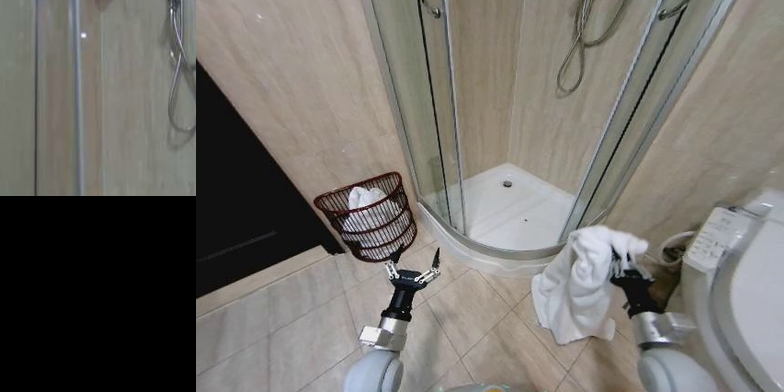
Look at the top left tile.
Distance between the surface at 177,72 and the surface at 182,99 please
0.1 m
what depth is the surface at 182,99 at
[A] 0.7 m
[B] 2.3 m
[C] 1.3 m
[C] 1.3 m
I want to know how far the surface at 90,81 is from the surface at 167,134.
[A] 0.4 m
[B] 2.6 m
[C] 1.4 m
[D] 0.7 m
[A] 0.4 m
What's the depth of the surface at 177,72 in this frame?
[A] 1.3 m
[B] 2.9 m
[A] 1.3 m
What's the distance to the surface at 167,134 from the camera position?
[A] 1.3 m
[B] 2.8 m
[A] 1.3 m
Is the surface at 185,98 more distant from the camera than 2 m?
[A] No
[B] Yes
[A] No
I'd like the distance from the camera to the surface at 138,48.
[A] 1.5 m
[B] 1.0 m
[A] 1.5 m
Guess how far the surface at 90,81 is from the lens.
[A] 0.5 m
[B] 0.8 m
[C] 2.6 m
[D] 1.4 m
[D] 1.4 m
